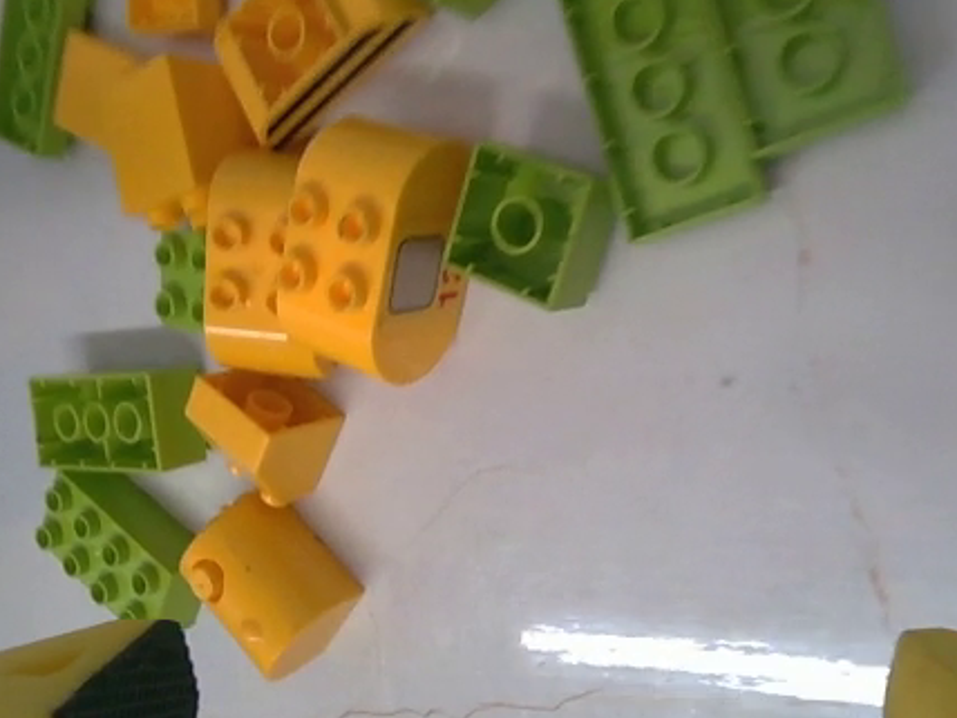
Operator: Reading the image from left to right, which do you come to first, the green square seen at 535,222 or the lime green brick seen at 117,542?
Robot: The lime green brick.
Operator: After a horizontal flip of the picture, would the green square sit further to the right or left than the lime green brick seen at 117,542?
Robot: Left.
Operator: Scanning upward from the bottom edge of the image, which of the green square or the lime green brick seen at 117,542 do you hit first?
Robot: The lime green brick.
